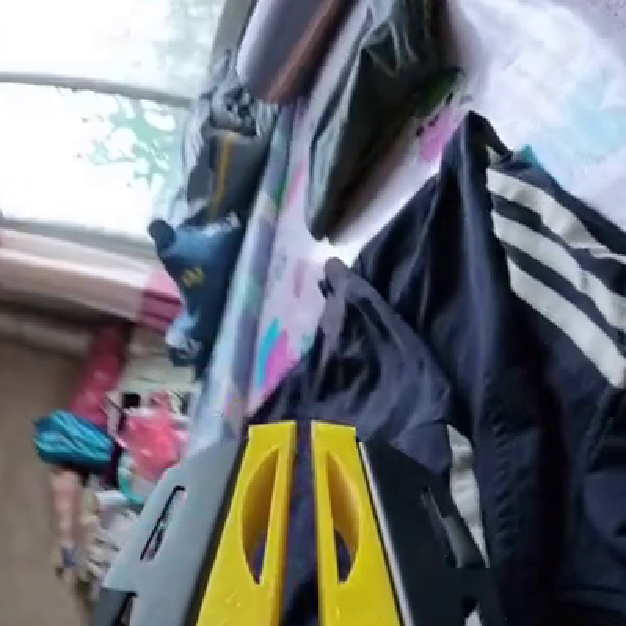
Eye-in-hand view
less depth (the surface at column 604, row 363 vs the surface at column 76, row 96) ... the surface at column 604, row 363
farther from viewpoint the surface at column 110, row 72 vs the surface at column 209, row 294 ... the surface at column 110, row 72
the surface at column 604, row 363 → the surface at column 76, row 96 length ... 2.52 m
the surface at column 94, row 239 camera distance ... 2.72 m
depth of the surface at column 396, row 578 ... 0.07 m
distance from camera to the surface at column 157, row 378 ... 2.79 m
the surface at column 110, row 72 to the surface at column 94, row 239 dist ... 1.15 m
